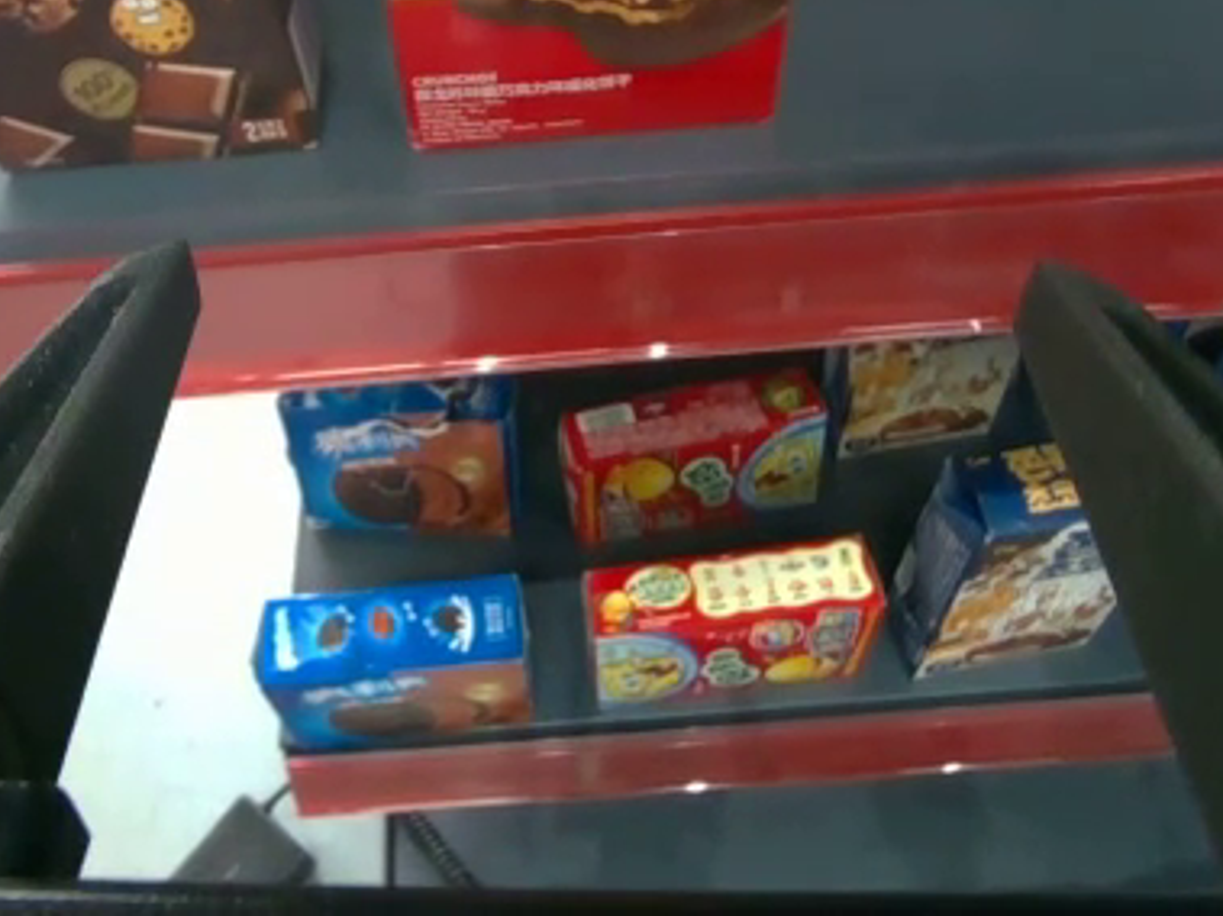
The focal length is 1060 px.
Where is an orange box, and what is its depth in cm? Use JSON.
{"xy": [763, 614], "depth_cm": 52.2}
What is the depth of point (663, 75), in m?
0.262
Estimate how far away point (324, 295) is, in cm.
26.5
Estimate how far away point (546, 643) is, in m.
0.585
